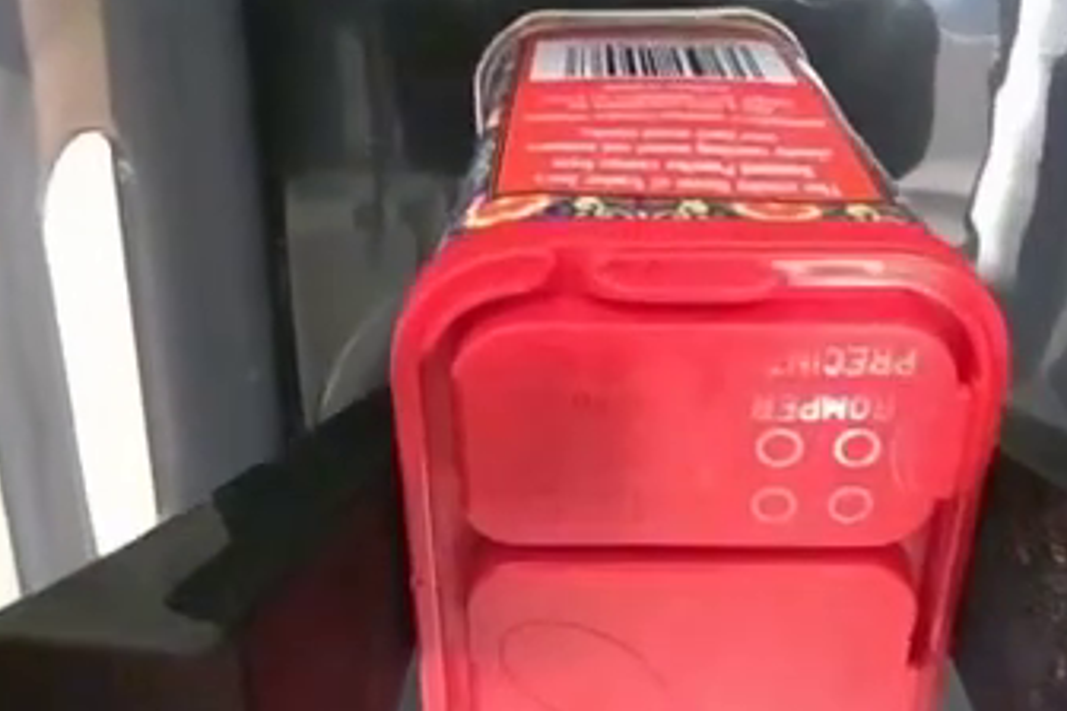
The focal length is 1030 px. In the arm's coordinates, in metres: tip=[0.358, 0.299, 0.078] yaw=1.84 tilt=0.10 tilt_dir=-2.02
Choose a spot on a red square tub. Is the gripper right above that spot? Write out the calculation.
Red square tub: pixel (681, 449)
Going straight down, the gripper lands at: (672, 410)
Error right in the image ≈ 0.000 m
Error up in the image ≈ 0.012 m (measured in the arm's xy plane; from this camera angle, the point appears below the landing spot)
Image right, in the arm's axes = (cos(yaw), sin(yaw)) = (cos(1.84), sin(1.84)) = (-0.266, 0.964)
Image up, in the arm's axes = (-sin(yaw), cos(yaw)) = (-0.964, -0.266)
Move = error right × image right + error up × image up = 0.000 × (-0.266, 0.964) + 0.012 × (-0.964, -0.266) = (-0.012, -0.003) m
New position = tip + move = (0.358, 0.299) + (-0.012, -0.003) = (0.346, 0.296) m
Distance to move = √((-0.012)² + (-0.003)²) = 0.012 m
Lined up (within 0.02 m)? 0.012 < 0.02, so yes
